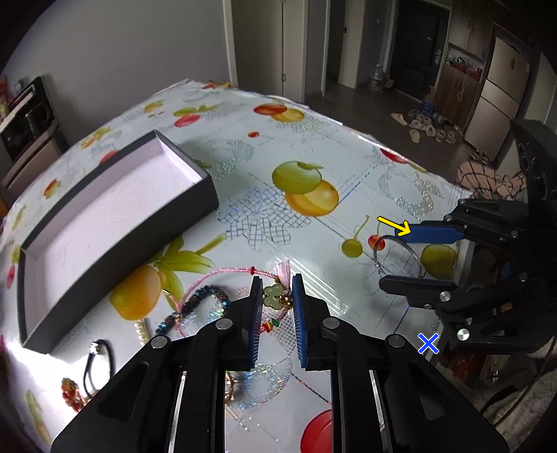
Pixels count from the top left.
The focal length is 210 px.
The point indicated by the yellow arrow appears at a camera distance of 151 mm.
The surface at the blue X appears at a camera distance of 123 mm.
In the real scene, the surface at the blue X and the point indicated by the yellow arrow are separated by 94 mm, point to point.
